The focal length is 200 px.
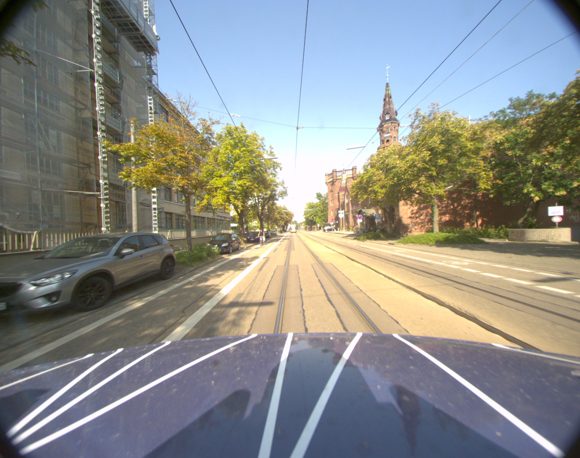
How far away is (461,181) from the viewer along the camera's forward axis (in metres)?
20.9

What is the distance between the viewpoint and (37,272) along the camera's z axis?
408 cm

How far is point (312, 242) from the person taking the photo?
22.7 meters

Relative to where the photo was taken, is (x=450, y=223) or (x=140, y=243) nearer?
(x=140, y=243)

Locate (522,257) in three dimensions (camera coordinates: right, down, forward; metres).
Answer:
(10.57, 1.19, 9.29)

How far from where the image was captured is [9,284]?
361 centimetres

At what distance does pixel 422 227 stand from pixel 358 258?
21273 millimetres

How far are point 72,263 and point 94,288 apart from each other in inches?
34.6

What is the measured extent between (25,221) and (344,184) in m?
60.5

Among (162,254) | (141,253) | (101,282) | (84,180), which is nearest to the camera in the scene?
(101,282)

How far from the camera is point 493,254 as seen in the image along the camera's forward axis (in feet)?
34.1

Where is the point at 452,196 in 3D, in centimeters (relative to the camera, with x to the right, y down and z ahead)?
(1992, -434, 2511)

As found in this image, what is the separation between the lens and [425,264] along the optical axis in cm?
854

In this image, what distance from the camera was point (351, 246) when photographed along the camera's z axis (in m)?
17.4

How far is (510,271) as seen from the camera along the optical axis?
7.12 metres

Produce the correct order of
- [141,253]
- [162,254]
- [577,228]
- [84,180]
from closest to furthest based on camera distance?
[141,253] < [162,254] < [84,180] < [577,228]

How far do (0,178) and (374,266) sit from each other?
736 inches

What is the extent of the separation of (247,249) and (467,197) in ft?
86.9

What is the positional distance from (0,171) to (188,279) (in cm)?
1253

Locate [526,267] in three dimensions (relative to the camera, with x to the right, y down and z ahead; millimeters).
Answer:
(8739, 1337, 7560)

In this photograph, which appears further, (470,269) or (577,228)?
(577,228)

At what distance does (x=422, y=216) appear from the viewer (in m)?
26.6

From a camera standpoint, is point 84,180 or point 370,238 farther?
point 370,238
